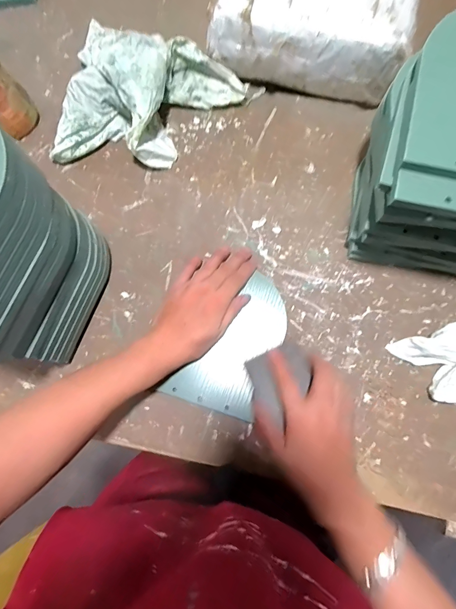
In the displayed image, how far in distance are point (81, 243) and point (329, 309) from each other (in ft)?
0.971

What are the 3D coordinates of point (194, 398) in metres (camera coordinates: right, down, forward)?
(-0.040, 0.111, 0.398)

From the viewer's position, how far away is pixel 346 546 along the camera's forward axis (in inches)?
11.48

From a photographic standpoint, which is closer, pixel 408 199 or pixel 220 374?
pixel 408 199

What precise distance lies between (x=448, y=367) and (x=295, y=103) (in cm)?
39.9

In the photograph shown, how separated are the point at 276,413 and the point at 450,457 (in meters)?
0.213

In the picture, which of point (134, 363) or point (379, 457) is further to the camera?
point (379, 457)

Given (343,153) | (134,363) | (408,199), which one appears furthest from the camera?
(343,153)

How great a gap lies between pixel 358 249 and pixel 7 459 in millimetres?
403

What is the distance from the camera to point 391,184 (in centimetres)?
28.9

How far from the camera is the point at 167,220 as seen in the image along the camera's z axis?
0.450 metres

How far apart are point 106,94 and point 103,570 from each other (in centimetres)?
49.2

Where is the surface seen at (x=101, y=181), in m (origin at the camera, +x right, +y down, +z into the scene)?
(-0.173, -0.169, 0.465)

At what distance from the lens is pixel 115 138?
0.472 metres

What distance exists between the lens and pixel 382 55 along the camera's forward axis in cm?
39.0

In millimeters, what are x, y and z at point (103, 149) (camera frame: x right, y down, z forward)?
(-174, -216, 473)

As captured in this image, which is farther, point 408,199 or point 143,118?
point 143,118

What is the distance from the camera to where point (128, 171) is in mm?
466

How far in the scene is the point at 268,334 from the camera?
0.402 metres

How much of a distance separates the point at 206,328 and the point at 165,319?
0.152 feet

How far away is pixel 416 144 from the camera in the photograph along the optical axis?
0.876ft

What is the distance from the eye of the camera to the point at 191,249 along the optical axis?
43.6 cm

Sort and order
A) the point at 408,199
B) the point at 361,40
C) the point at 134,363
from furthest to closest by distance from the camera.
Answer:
the point at 361,40, the point at 134,363, the point at 408,199
